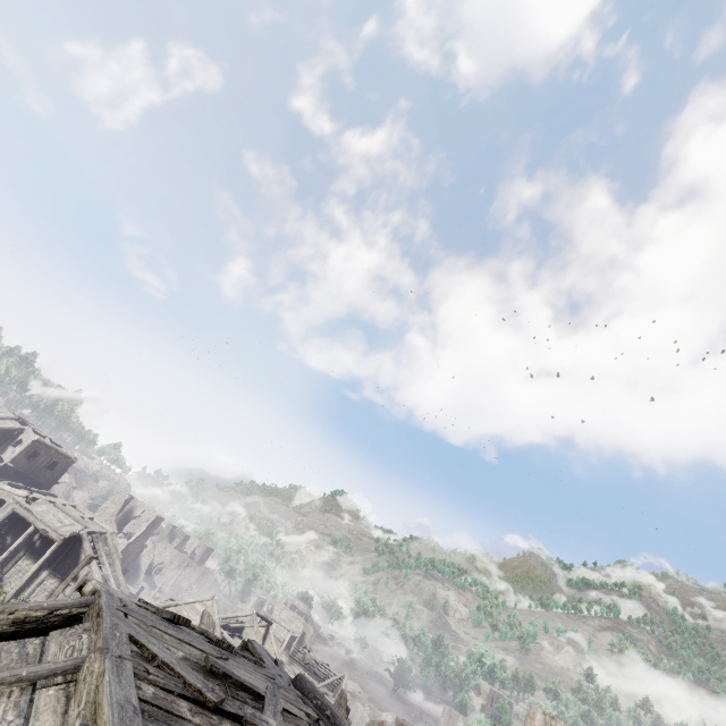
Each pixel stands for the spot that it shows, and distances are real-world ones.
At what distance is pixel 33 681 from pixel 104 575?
3354 cm

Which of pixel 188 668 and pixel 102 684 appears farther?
pixel 188 668

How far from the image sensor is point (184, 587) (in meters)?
77.1

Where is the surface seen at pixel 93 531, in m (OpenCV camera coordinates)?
(-23.31, 14.57, 31.41)

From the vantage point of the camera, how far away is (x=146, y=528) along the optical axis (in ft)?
161

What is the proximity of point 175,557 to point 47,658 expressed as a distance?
90.9 m

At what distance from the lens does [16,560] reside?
2822 cm

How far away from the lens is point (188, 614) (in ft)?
107

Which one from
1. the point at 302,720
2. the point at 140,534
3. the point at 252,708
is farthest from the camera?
the point at 140,534

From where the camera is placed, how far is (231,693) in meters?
6.34

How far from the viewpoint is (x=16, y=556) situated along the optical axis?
2833 centimetres

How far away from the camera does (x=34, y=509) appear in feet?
92.4

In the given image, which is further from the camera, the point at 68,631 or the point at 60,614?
the point at 60,614

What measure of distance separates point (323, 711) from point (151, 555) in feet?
256

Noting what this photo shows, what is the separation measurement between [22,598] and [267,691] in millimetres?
32333

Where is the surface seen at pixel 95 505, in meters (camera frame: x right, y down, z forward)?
(-51.29, 27.33, 69.69)

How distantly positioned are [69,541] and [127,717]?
35.1 meters

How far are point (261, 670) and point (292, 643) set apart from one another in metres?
67.6

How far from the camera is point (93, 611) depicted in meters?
6.41

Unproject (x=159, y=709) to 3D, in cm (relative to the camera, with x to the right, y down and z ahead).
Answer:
(-268, 455, 477)

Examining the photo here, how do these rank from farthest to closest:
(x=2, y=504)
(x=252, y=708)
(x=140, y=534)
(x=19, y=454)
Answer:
(x=140, y=534) → (x=19, y=454) → (x=2, y=504) → (x=252, y=708)

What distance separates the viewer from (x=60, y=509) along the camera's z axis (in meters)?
32.4

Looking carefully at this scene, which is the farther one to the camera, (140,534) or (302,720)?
(140,534)
